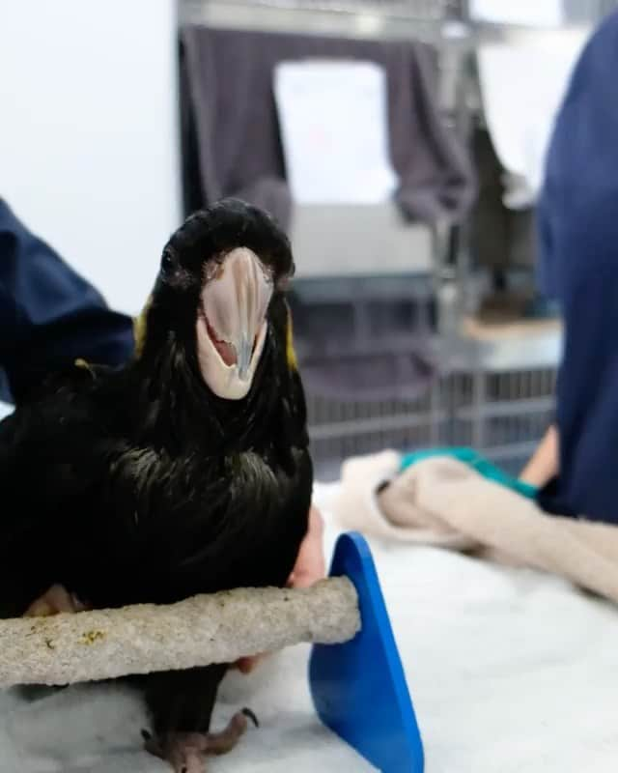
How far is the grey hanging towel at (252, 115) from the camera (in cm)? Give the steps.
Edge pixels: (194, 124), (465, 144)
True size: about 36.4 cm
Apparent size = sqrt((465 - 194)^2 + (144 - 124)^2) = 272 px
Focal length: about 950 px
Depth = focal length * true size / apparent size = 950 * 36.4 / 272 = 127.1 cm
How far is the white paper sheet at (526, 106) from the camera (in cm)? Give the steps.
Edge pixels: (566, 27), (508, 207)
True size: about 28.1 cm
Apparent size = sqrt((566 - 508)^2 + (207 - 27)^2) = 189 px
Depth = focal length * true size / apparent size = 950 * 28.1 / 189 = 141.2 cm
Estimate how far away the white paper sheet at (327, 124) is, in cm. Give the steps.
Edge pixels: (334, 60), (334, 204)
True size: about 19.9 cm
Apparent size = 204 - 60 = 144 px
Depth = focal length * true size / apparent size = 950 * 19.9 / 144 = 131.3 cm
